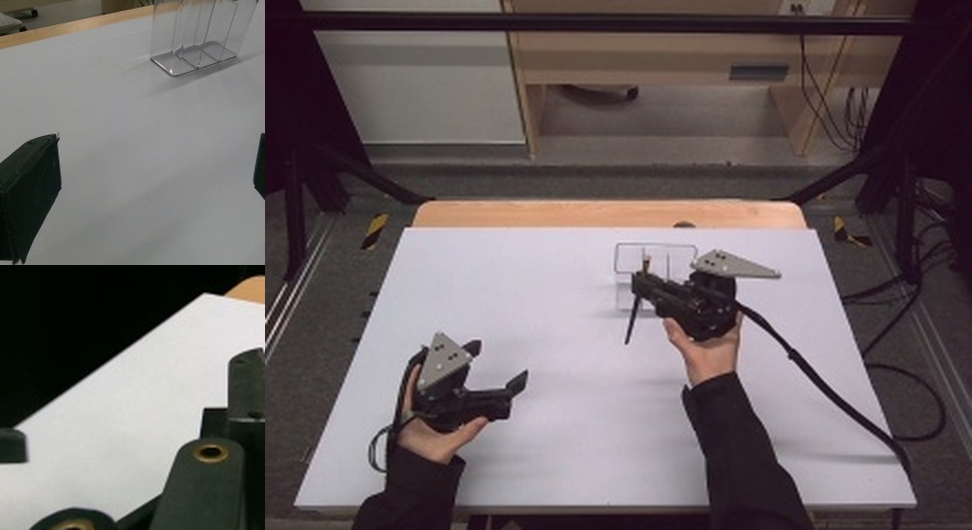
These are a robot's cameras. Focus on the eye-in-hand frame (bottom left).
How far is the surface at (195,320) from me, looking through this camera? (Unit: m) Return JSON.
Answer:
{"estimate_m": 0.558}
Does the surface at (167,362) sit beyond the 0.2m mark from the camera? Return JSON.
Answer:
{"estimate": true}
Can you tell if the surface at (95,474) is more than 0.9m away from the camera? Return JSON.
Answer:
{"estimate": false}
Estimate the distance from the camera to the surface at (195,360). (Unit: m) Return JSON.
Answer:
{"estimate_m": 0.484}
Distance from the surface at (220,482) to the surface at (195,320)? (Unit: m) Return JSON.
Answer:
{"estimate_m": 0.513}
What distance separates the surface at (8,352) from the camera? (Unit: m) Return JSON.
Answer:
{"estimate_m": 1.166}
